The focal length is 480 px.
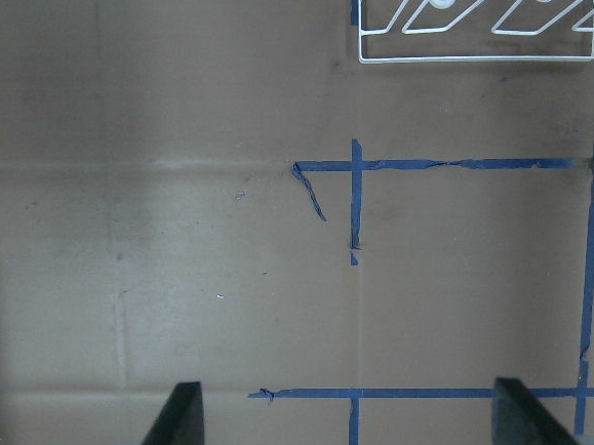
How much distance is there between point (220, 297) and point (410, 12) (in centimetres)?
34.2

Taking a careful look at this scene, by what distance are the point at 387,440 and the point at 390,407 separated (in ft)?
0.123

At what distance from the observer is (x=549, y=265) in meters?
0.480

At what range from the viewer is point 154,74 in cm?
47.4

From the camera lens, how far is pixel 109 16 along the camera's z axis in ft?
1.539

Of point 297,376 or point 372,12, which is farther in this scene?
point 297,376

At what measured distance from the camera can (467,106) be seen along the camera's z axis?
46.4cm

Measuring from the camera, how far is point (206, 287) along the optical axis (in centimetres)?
50.0

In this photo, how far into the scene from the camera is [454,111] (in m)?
0.465

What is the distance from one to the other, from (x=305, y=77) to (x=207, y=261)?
0.211 metres

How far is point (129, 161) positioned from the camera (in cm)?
48.6

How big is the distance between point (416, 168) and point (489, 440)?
0.994 feet

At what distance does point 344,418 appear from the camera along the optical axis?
511mm

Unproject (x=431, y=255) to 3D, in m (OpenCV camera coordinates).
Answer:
(0.137, 0.034, 0.484)

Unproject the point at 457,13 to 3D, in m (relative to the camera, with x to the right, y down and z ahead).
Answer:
(0.154, -0.201, 0.453)

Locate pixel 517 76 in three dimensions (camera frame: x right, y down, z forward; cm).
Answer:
(21.5, -14.3, 45.8)

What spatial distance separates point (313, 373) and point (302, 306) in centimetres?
7.5

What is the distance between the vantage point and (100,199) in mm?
493

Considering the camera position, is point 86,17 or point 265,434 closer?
point 86,17

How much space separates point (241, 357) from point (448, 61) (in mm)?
367
